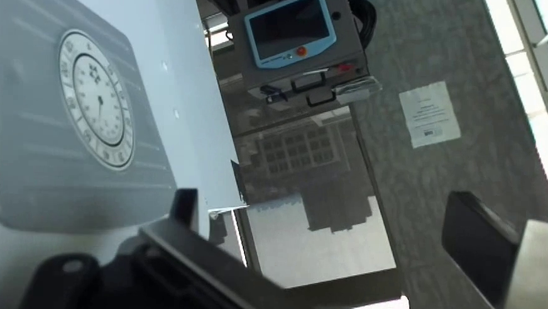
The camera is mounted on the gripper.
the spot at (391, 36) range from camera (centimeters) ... 252
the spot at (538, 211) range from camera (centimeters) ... 218
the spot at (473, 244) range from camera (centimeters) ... 15
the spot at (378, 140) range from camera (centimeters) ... 243
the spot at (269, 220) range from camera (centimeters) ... 359
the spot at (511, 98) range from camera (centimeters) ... 232
